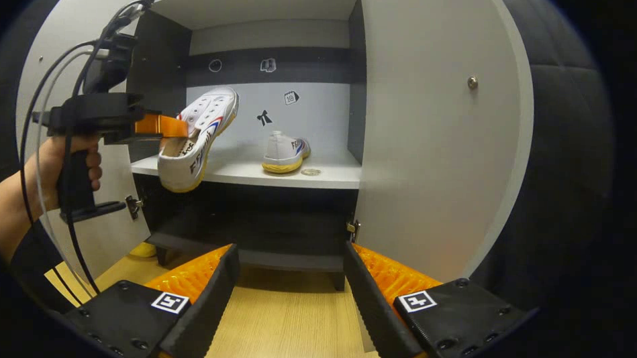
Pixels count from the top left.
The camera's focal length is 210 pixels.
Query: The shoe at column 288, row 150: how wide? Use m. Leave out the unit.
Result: 0.064
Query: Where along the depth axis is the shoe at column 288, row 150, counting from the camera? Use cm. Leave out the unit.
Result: 36.0
